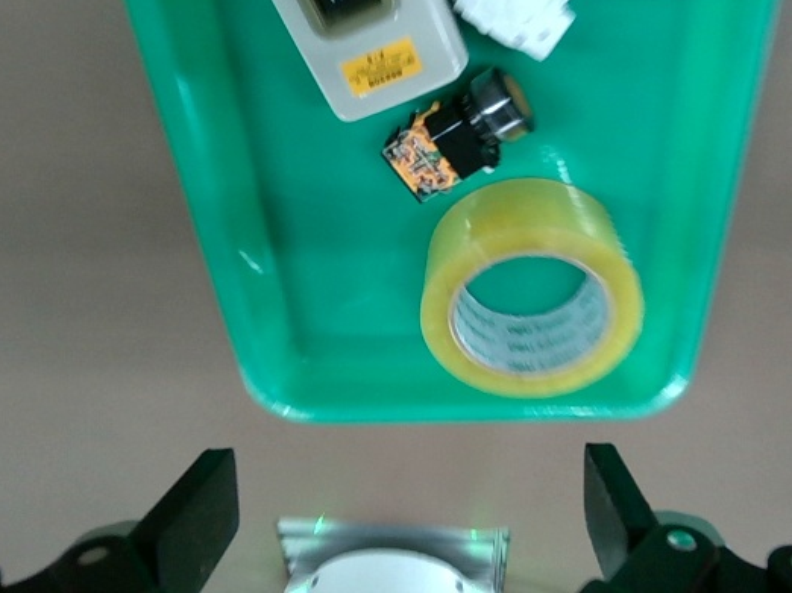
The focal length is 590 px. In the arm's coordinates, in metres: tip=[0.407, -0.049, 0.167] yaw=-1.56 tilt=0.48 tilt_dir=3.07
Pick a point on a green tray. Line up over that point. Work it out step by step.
Green tray: at (313, 235)
Where the gripper would land: (442, 177)
Gap right in the image ≈ -0.073 m
Gap up in the image ≈ -0.036 m
Image right, in the arm's axes = (cos(yaw), sin(yaw)) = (cos(-1.56), sin(-1.56)) = (0.011, -1.000)
Image up, in the arm's axes = (-sin(yaw), cos(yaw)) = (1.000, 0.011)
Move = gap right × image right + gap up × image up = -0.073 × (0.011, -1.000) + (-0.036) × (1.000, 0.011) = (-0.037, 0.073) m
New position = tip + move = (0.407, -0.049) + (-0.037, 0.073) = (0.370, 0.024) m
Distance to move = √((-0.037)² + 0.073²) = 0.082 m
Lined up before the move (within 0.02 m)? 0.082 ≥ 0.02, so no
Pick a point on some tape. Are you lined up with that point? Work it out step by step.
Tape: at (548, 354)
Where the gripper would land: (442, 177)
Gap right in the image ≈ 0.057 m
Gap up in the image ≈ -0.091 m
Image right, in the arm's axes = (cos(yaw), sin(yaw)) = (cos(-1.56), sin(-1.56)) = (0.011, -1.000)
Image up, in the arm's axes = (-sin(yaw), cos(yaw)) = (1.000, 0.011)
Move = gap right × image right + gap up × image up = 0.057 × (0.011, -1.000) + (-0.091) × (1.000, 0.011) = (-0.090, -0.058) m
New position = tip + move = (0.407, -0.049) + (-0.090, -0.058) = (0.317, -0.107) m
Distance to move = √((-0.090)² + (-0.058)²) = 0.107 m
Lined up (within 0.02 m)? 0.107 ≥ 0.02, so no
